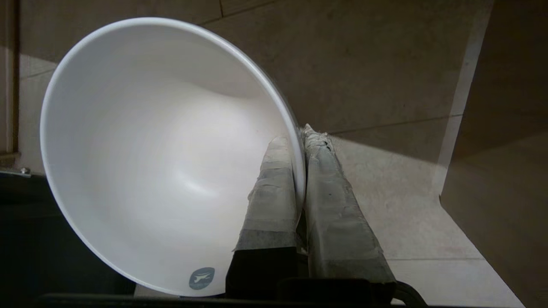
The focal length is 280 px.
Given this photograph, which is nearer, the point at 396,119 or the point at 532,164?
the point at 532,164

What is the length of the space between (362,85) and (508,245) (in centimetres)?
41.7

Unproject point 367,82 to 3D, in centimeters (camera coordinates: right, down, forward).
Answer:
(21.5, -16.8, 63.5)

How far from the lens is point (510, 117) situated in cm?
38.5

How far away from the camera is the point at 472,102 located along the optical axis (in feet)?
1.71

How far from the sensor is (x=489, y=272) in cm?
62.4

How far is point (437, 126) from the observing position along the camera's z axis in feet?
2.00

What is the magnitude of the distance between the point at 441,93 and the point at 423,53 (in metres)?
0.10

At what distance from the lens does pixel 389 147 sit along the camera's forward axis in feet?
2.12

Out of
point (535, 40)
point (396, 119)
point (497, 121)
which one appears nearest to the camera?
point (535, 40)

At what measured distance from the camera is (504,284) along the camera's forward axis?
61.8cm

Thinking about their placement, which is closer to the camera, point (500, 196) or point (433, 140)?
point (500, 196)

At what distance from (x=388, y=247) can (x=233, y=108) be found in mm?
680

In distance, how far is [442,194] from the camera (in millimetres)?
583

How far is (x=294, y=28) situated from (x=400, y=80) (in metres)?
0.28

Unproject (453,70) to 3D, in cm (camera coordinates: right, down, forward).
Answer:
(38.3, -18.1, 58.4)

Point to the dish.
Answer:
(162,162)

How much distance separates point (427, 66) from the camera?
59.6cm
